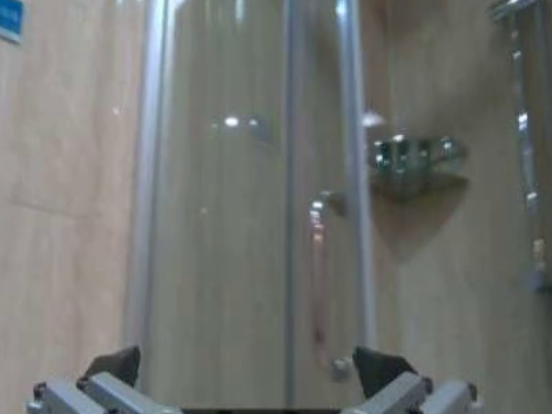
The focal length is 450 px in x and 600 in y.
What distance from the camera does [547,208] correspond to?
1054 millimetres

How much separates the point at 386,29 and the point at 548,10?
0.461 metres

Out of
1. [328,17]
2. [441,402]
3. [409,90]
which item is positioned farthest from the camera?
[409,90]

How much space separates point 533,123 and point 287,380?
87.8 centimetres

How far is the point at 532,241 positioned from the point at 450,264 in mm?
188

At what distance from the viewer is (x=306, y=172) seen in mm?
535

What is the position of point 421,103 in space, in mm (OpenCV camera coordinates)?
(418, -223, 1361)

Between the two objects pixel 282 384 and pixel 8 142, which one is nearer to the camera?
pixel 282 384

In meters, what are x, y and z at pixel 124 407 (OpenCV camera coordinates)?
(-0.047, 0.047, 0.135)

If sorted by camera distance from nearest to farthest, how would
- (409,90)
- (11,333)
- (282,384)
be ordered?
(282,384) → (11,333) → (409,90)

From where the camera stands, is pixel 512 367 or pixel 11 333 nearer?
pixel 11 333

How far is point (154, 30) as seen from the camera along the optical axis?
2.838 feet

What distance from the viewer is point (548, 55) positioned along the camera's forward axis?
1.114 meters

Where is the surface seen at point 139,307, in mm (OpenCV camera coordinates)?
(-227, 126, 733)

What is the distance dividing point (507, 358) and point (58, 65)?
1027 millimetres

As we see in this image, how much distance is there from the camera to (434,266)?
48.35 inches

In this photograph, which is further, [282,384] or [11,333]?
[11,333]

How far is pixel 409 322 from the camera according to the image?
123.3 cm

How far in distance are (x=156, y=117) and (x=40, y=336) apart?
13.83 inches

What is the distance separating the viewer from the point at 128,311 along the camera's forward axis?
0.733 metres

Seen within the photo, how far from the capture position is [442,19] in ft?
4.453

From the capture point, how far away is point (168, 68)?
2.770 ft

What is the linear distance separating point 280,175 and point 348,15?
163mm
